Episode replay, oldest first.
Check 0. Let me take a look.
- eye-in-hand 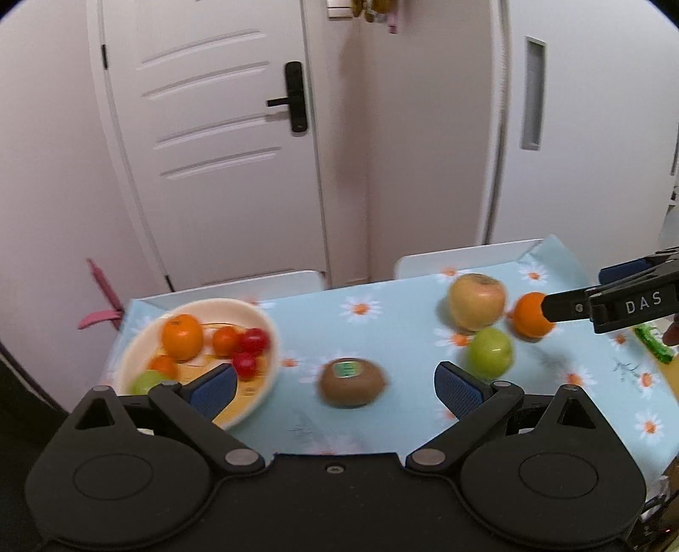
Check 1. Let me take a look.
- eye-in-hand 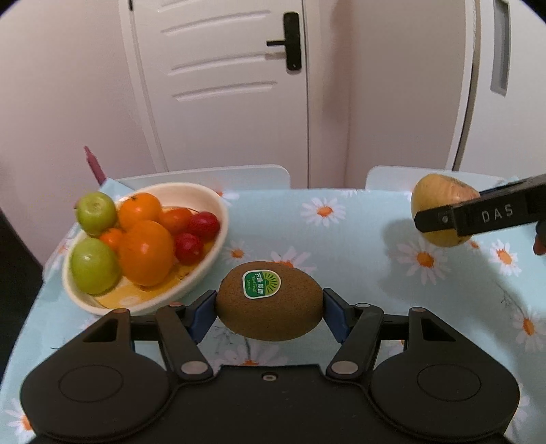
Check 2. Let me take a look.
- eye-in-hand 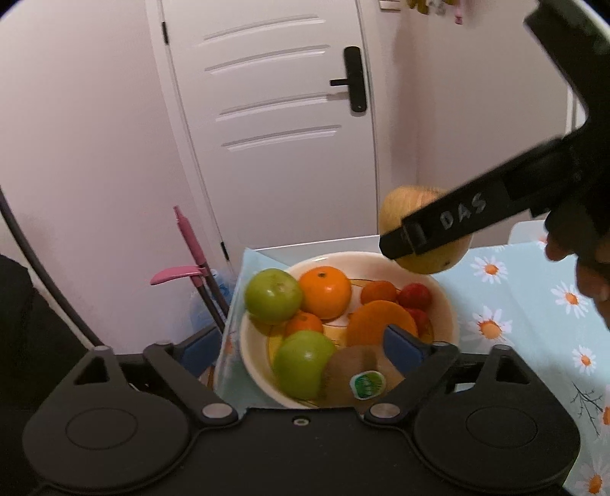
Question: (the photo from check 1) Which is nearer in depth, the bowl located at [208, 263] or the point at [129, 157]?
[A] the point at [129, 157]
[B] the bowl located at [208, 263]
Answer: [B] the bowl located at [208, 263]

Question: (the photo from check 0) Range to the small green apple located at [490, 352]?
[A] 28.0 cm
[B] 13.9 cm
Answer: [A] 28.0 cm

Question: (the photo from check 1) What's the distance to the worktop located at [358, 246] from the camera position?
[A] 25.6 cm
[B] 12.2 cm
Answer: [A] 25.6 cm

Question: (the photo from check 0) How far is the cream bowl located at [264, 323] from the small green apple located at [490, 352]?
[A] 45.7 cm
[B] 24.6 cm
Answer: [B] 24.6 cm

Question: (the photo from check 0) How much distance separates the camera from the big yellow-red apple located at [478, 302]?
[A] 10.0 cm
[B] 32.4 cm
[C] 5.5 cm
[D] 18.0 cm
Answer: [B] 32.4 cm

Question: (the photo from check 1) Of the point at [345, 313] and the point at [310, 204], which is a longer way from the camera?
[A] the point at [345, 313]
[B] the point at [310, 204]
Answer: [B] the point at [310, 204]

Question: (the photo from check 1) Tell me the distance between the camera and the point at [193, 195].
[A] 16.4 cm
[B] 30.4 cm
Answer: [B] 30.4 cm

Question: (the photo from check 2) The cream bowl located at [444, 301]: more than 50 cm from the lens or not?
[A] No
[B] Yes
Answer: [A] No

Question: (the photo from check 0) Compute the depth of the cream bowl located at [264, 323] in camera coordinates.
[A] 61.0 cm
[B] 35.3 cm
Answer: [B] 35.3 cm

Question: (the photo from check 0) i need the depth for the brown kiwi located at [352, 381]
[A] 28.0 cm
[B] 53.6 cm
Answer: [A] 28.0 cm

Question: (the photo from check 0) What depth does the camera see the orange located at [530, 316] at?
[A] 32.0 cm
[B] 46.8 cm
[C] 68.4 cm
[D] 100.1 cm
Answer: [A] 32.0 cm

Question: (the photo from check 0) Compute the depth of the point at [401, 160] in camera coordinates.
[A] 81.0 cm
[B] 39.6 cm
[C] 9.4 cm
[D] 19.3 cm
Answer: [A] 81.0 cm

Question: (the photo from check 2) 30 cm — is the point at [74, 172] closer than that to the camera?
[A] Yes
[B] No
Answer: [B] No

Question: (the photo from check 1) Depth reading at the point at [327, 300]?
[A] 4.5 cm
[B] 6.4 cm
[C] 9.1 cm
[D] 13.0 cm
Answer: [D] 13.0 cm

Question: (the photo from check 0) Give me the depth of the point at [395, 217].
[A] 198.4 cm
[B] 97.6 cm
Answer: [B] 97.6 cm

